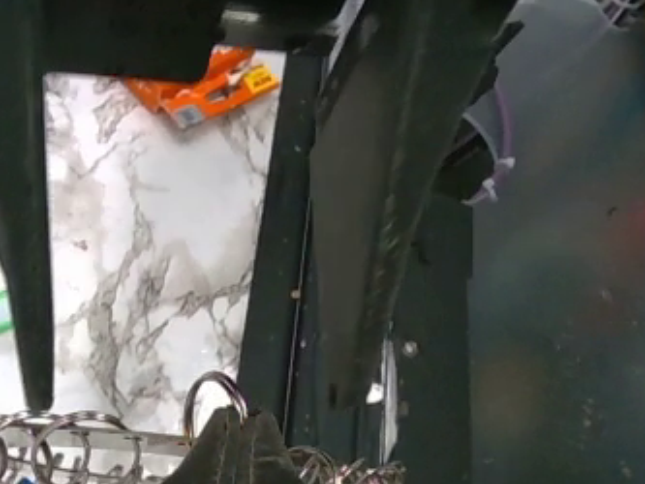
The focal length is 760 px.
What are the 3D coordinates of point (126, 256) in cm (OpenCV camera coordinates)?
(-12.1, 0.9, 46.4)

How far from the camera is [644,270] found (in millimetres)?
639

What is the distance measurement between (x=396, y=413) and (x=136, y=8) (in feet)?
1.199

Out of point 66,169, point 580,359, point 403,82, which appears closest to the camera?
point 403,82

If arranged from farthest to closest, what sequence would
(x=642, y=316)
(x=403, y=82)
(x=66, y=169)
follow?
(x=642, y=316) > (x=66, y=169) > (x=403, y=82)

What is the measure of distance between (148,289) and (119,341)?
0.132 ft

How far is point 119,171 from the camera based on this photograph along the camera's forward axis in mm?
494

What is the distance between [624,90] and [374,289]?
2.257 feet

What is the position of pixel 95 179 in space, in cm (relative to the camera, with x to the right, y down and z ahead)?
(-14.5, -4.0, 48.4)

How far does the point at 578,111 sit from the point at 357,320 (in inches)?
24.41

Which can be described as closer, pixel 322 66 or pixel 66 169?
pixel 66 169

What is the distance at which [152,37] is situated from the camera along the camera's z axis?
16.7 centimetres

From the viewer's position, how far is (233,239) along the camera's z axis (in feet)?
1.643

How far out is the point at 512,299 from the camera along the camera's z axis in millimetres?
566

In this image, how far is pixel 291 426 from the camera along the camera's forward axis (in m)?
0.451

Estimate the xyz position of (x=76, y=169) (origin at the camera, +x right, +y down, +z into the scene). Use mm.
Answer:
(-157, -46, 483)

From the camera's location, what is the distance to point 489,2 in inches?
5.19

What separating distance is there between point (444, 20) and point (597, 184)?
581mm

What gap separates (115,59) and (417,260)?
40.0 centimetres

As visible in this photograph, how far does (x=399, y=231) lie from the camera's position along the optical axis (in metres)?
0.143

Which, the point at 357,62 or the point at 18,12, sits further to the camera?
the point at 357,62

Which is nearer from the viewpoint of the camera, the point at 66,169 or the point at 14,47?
the point at 14,47

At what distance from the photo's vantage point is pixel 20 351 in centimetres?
13.2
